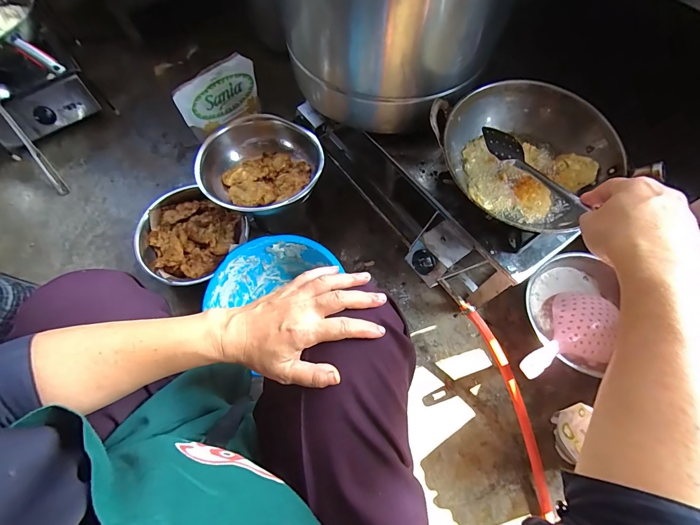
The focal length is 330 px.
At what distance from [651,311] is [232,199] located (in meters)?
0.72

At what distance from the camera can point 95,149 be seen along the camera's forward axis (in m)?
0.98

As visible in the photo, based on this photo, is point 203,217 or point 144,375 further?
point 203,217

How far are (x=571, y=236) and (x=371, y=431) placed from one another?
0.53m

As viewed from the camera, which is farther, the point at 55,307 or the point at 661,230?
the point at 55,307

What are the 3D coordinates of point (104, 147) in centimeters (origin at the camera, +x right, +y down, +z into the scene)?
(-72.0, -33.7, 98.0)

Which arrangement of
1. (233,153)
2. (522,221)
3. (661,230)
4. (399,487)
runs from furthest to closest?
(233,153) → (522,221) → (399,487) → (661,230)

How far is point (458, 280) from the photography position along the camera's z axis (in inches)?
29.23

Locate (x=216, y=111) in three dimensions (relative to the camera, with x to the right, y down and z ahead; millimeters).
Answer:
(-306, -346, 767)

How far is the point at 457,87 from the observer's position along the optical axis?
61.3 centimetres

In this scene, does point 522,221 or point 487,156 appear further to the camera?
point 487,156

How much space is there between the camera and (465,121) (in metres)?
0.61

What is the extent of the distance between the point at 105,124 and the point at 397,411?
115.8cm

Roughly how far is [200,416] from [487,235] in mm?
540

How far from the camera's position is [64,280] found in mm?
371

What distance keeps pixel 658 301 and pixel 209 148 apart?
782 mm

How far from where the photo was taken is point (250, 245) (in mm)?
721

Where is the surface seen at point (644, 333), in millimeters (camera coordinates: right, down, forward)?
(190, 46, 215)

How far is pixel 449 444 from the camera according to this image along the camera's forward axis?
664mm

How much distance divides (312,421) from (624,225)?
1.014 ft

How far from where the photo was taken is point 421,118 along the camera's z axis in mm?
651

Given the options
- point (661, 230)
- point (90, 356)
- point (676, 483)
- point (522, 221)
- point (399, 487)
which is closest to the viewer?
point (676, 483)

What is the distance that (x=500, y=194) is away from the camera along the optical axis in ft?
1.95
